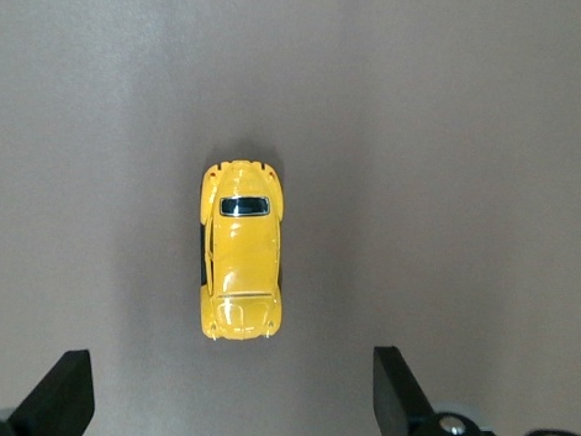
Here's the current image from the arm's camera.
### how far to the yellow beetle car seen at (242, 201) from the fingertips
about 107 millimetres

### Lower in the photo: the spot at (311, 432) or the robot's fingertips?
the spot at (311, 432)

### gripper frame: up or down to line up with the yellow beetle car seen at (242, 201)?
up

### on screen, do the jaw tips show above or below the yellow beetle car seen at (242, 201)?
below

